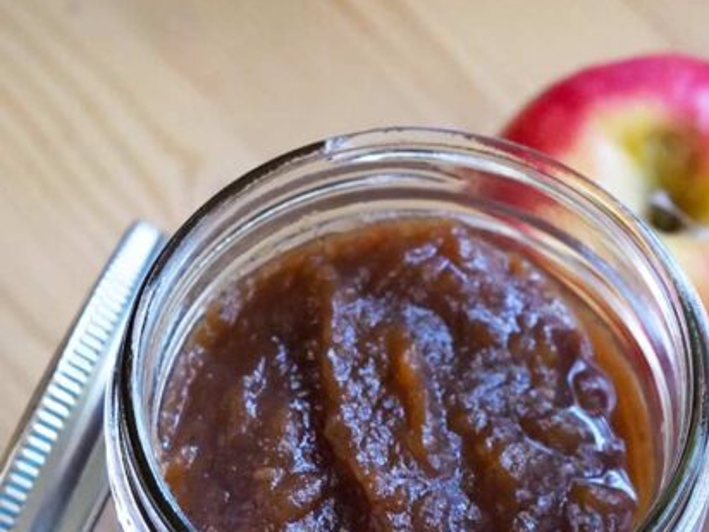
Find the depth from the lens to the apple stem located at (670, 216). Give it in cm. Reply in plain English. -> The apple stem located at (670, 216) has a depth from the camera of 42.7 centimetres.
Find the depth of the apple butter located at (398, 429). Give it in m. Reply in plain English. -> The distance between the lens and the apple butter located at (398, 429) is 0.361 metres.
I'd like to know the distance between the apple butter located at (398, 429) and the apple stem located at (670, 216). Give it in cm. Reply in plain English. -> The apple stem located at (670, 216) lies at a distance from the apple butter located at (398, 429) of about 9.0 centimetres.
